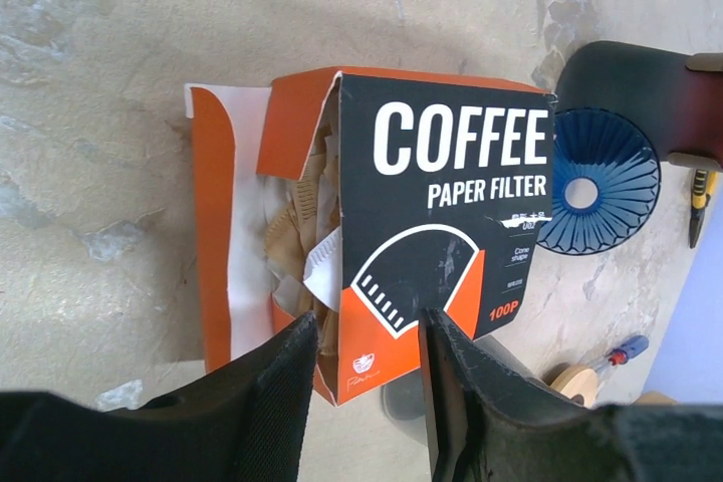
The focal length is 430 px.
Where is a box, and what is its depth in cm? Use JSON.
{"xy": [411, 153], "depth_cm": 17.0}
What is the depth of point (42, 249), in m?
0.145
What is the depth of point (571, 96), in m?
0.299
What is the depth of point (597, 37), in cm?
32.3
